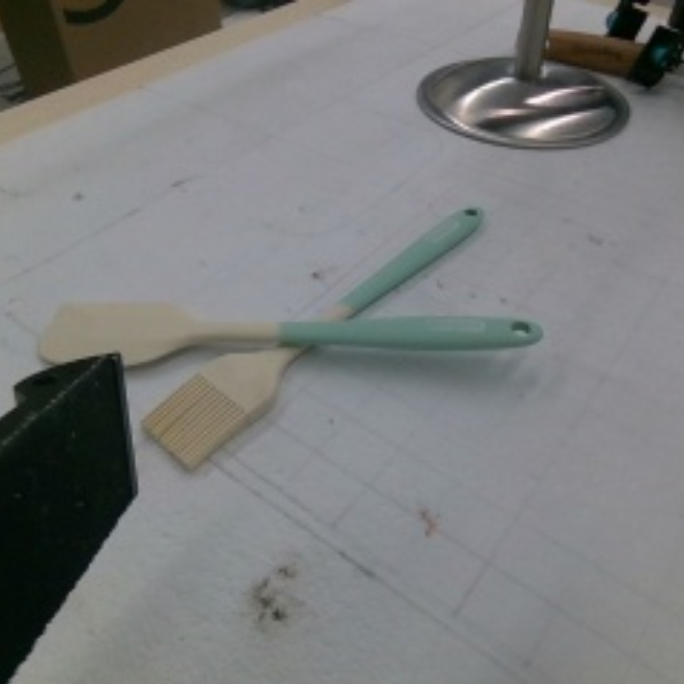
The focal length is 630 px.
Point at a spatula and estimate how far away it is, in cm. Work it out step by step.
Location: (150, 329)
Edge pixels: (44, 333), (541, 333)
Span in pixels = 541 - 44 = 497 px
Actual span ≈ 21.2 cm
Distance from the camera = focal length × actual span / span in pixels = 630 × 21.2 / 497 = 26.9 cm
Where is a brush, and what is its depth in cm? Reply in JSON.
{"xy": [222, 400], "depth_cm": 23.8}
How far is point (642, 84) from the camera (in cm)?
46.3
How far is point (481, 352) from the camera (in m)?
0.27
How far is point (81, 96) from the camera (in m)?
0.45
